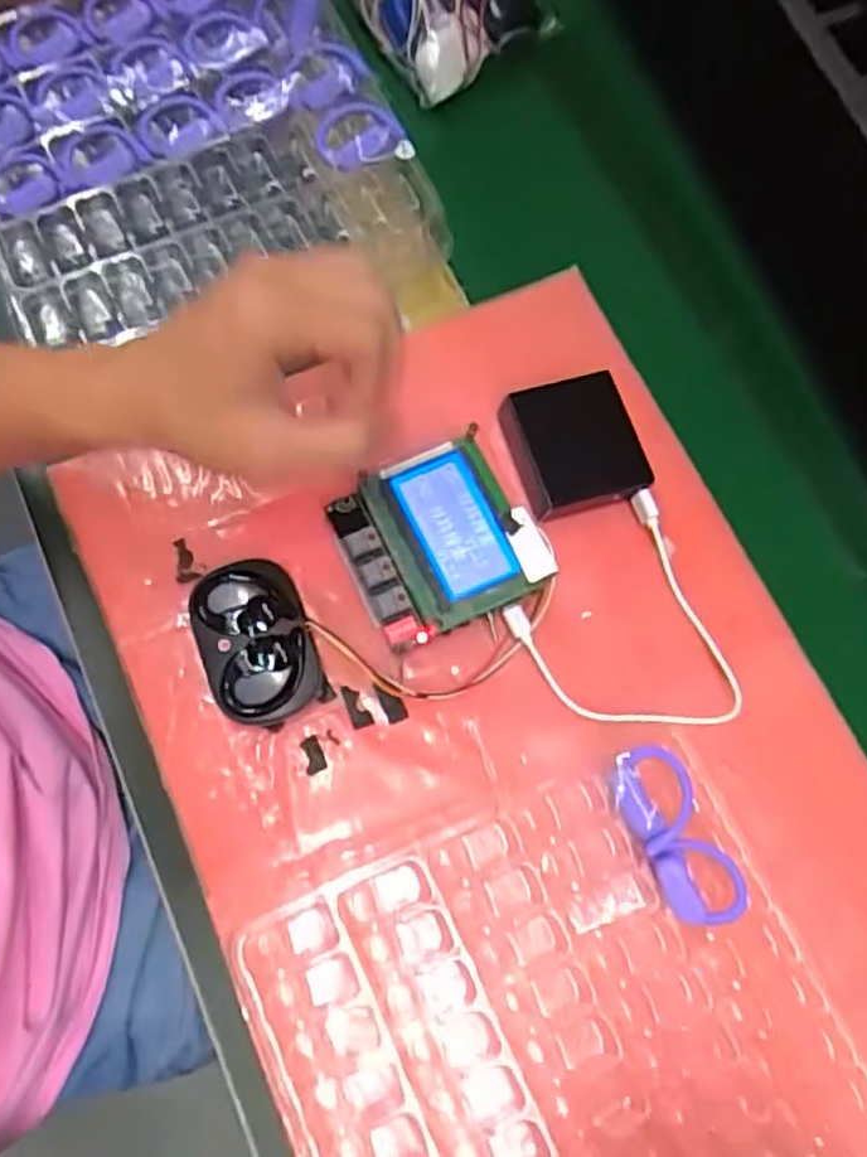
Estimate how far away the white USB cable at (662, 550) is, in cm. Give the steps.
Edges: (630, 497), (731, 721)
Physical size: about 13.3 cm
Size in the image = sqrt((731 - 630)^2 + (721 - 497)^2) = 246 px
Focal length: about 800 px
Distance from the camera = focal length * physical size / size in the image = 800 * 13.3 / 246 = 43.3 cm
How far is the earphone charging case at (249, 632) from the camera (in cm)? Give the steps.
Edges: (229, 563), (282, 724)
Physical size: about 9.2 cm
Size in the image = sqrt((282 - 229)^2 + (724 - 563)^2) = 169 px
Distance from the camera = focal length * physical size / size in the image = 800 * 9.2 / 169 = 43.6 cm
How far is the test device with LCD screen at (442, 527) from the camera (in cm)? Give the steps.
Edges: (359, 589), (530, 516)
Physical size: about 10.1 cm
Size in the image = sqrt((530 - 359)^2 + (589 - 516)^2) = 186 px
Distance from the camera = focal length * physical size / size in the image = 800 * 10.1 / 186 = 43.4 cm
